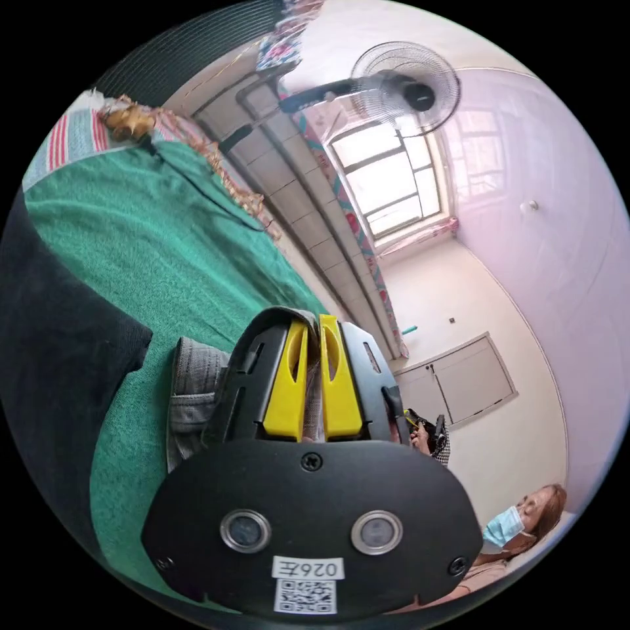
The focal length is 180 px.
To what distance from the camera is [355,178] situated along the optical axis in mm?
2788

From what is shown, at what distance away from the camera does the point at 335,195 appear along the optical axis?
123.6 cm

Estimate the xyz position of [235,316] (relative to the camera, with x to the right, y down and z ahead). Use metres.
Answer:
(-0.153, -0.008, 0.330)

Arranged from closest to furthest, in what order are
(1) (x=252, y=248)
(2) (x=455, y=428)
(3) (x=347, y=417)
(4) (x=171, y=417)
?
(3) (x=347, y=417) → (4) (x=171, y=417) → (1) (x=252, y=248) → (2) (x=455, y=428)

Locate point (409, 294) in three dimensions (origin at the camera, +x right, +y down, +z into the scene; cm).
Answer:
(200.1, -56.6, 365.4)

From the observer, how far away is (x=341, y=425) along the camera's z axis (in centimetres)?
6.4

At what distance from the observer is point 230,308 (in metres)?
0.324

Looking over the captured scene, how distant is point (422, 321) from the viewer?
10.748 feet

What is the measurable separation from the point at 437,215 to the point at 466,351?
2.996 m

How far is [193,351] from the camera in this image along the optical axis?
0.189 meters

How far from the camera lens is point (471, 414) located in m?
2.141

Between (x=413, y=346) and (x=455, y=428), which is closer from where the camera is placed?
(x=455, y=428)

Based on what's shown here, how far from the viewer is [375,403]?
7.0 centimetres

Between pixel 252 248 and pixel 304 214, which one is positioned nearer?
pixel 252 248

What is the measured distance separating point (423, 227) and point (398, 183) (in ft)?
3.704

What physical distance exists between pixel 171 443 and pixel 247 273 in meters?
0.384

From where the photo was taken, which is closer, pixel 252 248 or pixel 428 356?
pixel 252 248

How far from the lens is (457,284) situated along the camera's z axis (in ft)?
10.277

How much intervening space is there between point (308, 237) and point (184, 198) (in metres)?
1.326

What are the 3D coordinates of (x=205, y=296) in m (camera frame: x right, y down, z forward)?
(-0.187, -0.041, 0.278)

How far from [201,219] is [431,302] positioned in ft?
12.946

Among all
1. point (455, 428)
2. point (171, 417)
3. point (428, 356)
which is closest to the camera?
point (171, 417)

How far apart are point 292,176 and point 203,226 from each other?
1.156m
